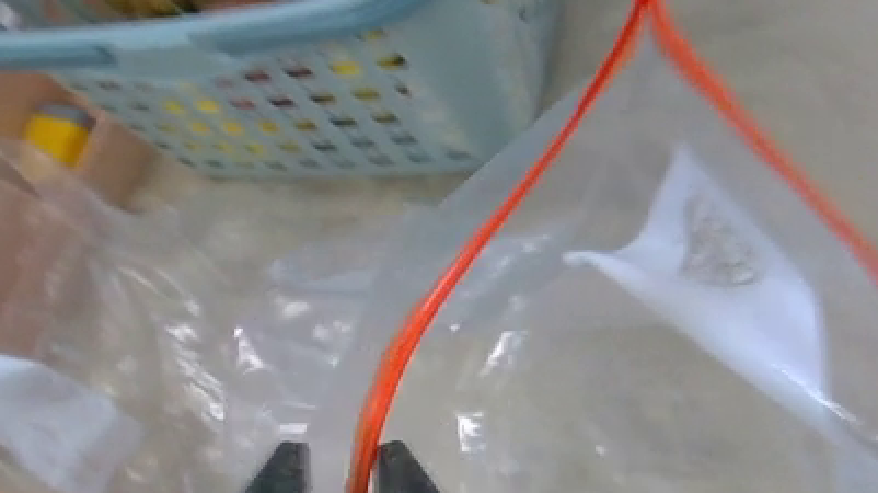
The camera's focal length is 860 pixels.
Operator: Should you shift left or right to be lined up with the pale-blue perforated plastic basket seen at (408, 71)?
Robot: right
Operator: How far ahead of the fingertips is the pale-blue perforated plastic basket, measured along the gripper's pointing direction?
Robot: approx. 0.242 meters
